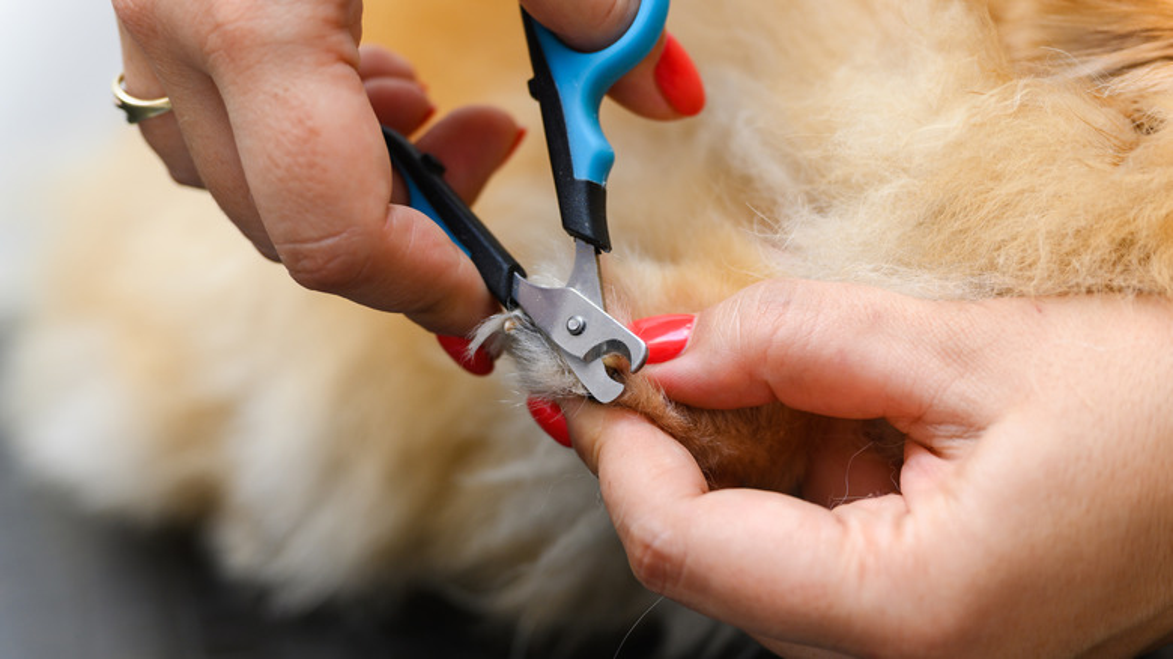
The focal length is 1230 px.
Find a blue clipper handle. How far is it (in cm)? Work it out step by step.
Position in the image: (453, 215)
Edge pixels: (384, 127), (516, 304)
Apparent size = sqrt((516 - 384)**2 + (304 - 127)**2) = 221 px
Real size ~ 4.1 cm
Depth = focal length * real size / apparent size = 1230 * 4.1 / 221 = 22.8 cm
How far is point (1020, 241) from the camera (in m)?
0.22
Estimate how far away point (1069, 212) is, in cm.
21.5
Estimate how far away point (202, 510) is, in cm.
30.2
